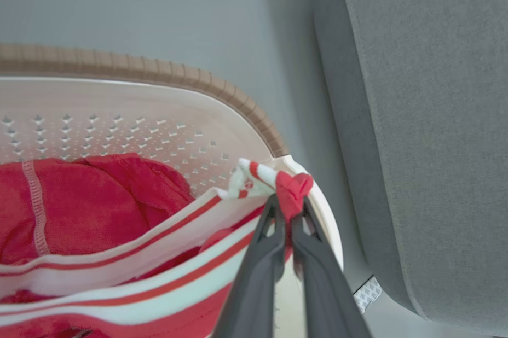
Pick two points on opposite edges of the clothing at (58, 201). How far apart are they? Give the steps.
Physical size ≈ 6.9 cm
Opposite edges: (52, 158), (66, 254)
Size in the image = sqrt((66 - 52)^2 + (254 - 158)^2) = 97 px
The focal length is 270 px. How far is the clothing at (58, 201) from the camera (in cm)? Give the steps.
Depth = focal length * physical size / size in the image = 270 * 6.9 / 97 = 19.2 cm
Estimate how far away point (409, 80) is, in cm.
29.6
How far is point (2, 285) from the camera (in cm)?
16.8
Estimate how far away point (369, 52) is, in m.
0.321
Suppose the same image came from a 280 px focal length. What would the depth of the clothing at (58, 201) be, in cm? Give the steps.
Depth = focal length * physical size / size in the image = 280 * 6.9 / 97 = 19.9 cm
